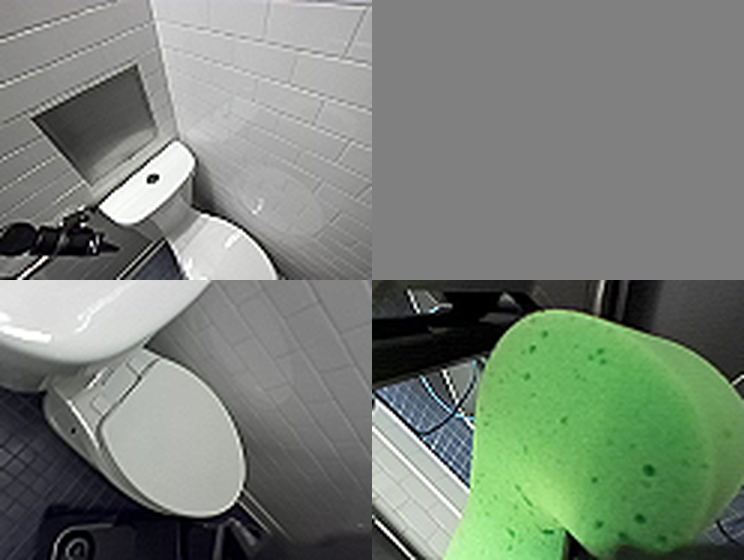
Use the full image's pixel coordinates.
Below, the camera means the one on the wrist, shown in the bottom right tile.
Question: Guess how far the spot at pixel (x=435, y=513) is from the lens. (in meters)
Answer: The camera is 0.979 meters from the spot at pixel (x=435, y=513).

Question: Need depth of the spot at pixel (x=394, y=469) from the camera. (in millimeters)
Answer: Looks like 990 millimeters.

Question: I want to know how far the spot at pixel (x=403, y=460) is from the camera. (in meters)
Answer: 1.029 meters from the camera.

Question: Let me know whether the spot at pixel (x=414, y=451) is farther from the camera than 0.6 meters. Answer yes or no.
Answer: Yes

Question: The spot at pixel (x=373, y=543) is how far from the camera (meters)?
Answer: Depth: 0.810 meters.

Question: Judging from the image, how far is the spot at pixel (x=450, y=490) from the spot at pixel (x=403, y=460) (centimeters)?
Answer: Somewhere around 22.9 centimeters.

